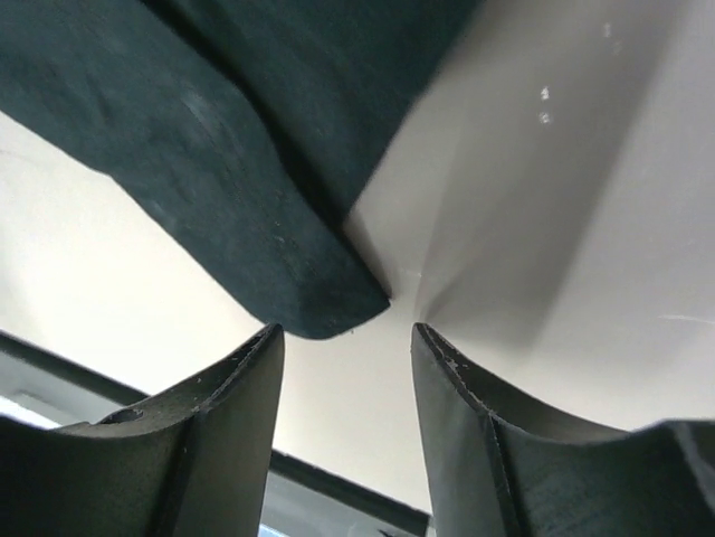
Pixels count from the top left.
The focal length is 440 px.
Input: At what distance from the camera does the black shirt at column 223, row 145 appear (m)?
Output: The black shirt at column 223, row 145 is at a depth of 0.13 m.
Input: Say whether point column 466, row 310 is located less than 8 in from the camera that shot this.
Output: yes
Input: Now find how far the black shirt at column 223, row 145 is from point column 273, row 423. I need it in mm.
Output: The 3D distance between point column 273, row 423 and the black shirt at column 223, row 145 comes to 83 mm.
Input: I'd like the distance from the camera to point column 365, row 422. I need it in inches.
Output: The depth of point column 365, row 422 is 8 in.
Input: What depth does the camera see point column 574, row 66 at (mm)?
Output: Along the camera's viewing axis, point column 574, row 66 is 87 mm out.
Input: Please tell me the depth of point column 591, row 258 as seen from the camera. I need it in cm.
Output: In camera coordinates, point column 591, row 258 has a depth of 11 cm.
